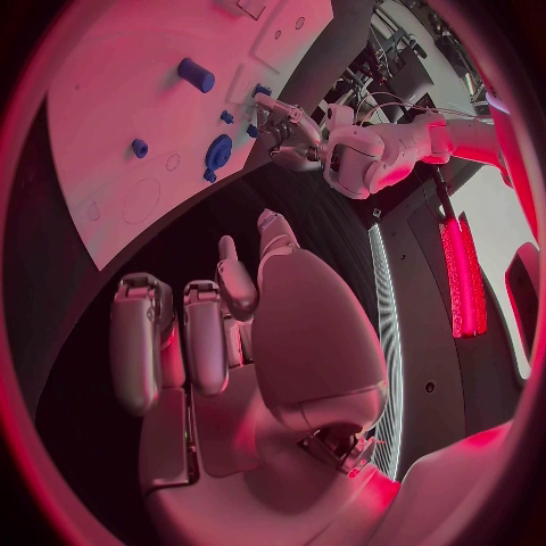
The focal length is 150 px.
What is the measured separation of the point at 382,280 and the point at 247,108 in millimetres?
2163

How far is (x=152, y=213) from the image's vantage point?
0.657 feet

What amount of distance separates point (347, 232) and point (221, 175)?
1688 mm

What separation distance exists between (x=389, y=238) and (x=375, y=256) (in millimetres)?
348

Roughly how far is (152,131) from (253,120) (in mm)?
227

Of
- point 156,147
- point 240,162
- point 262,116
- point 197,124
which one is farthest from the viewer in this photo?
point 240,162

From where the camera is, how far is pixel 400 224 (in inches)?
73.22

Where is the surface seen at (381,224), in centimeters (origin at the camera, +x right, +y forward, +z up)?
(208.0, 233.3, 71.7)

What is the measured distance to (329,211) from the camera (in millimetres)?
1487

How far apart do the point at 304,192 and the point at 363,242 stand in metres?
1.390

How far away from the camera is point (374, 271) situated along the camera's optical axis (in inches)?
75.49

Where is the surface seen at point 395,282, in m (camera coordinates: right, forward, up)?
(1.554, 1.511, -0.093)

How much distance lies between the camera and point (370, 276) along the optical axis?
168.9cm

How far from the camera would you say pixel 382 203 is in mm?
2266

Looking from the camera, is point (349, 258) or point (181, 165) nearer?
point (181, 165)

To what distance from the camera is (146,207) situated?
0.178 meters

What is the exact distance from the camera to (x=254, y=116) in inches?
10.12

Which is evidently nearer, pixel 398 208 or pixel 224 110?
pixel 224 110

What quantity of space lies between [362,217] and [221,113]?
3.072 m

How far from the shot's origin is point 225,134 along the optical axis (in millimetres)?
230

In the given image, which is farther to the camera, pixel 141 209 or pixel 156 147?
pixel 141 209

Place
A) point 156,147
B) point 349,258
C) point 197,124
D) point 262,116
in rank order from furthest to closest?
point 349,258 > point 262,116 > point 197,124 > point 156,147

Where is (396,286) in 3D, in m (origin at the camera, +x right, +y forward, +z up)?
(1.535, 1.471, -0.124)
